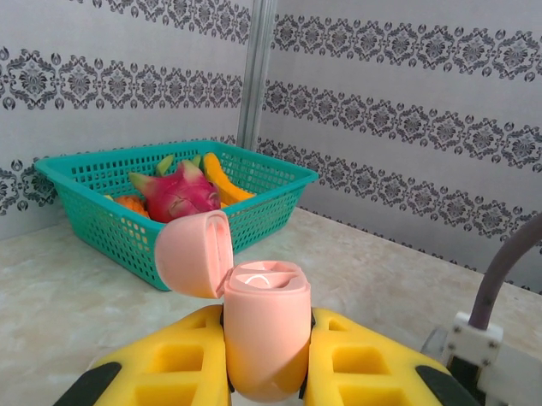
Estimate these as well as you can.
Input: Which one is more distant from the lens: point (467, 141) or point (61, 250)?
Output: point (467, 141)
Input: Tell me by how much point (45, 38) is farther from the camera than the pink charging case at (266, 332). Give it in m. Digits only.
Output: 0.339
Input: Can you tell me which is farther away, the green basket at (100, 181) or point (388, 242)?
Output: point (388, 242)
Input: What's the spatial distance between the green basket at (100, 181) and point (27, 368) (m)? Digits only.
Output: 0.289
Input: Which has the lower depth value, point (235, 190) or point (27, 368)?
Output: point (27, 368)
